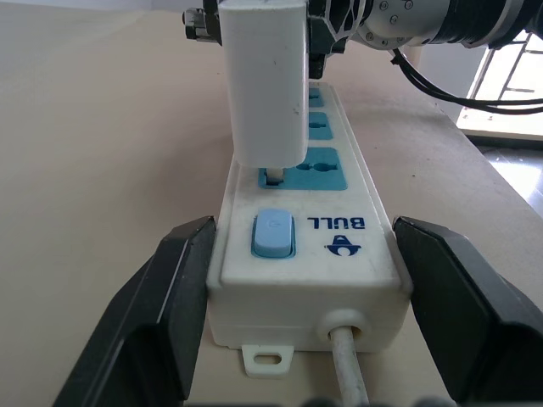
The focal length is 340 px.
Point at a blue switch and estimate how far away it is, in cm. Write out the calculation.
Location: (274, 224)
Opposite edges: (253, 233), (293, 233)
Span in pixels = 293 − 253 = 40 px
Real span ≈ 1.2 cm
Depth = focal length × real span ÷ span in pixels = 340 × 1.2 ÷ 40 = 10.2 cm
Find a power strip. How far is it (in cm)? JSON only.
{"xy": [344, 275], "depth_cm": 8.6}
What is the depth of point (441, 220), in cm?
16.2
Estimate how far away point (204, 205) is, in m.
0.158
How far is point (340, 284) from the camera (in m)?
0.085
